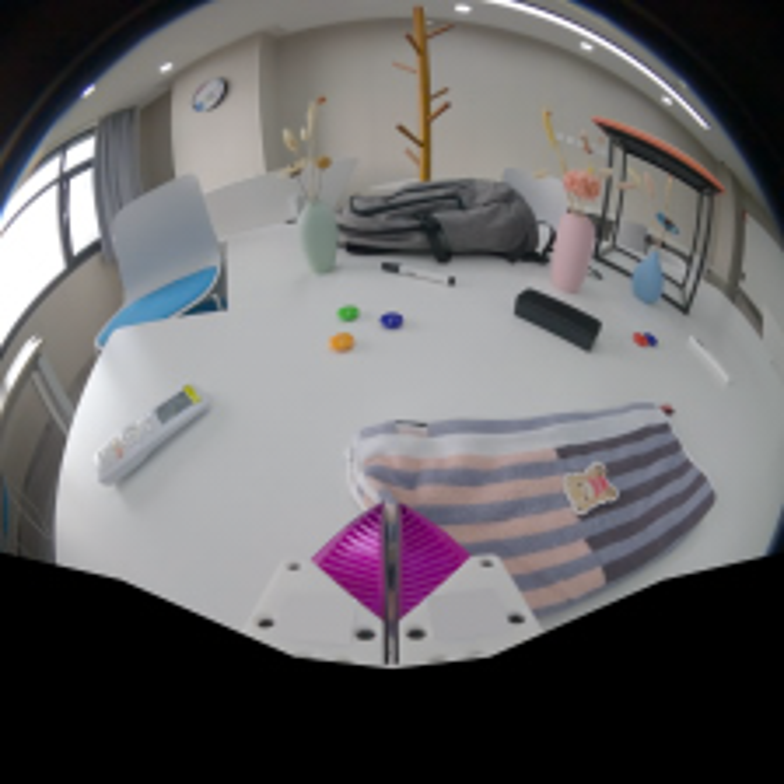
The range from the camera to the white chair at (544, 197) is 1217mm.
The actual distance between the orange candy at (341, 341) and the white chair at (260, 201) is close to 1327mm.
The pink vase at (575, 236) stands 149mm high.
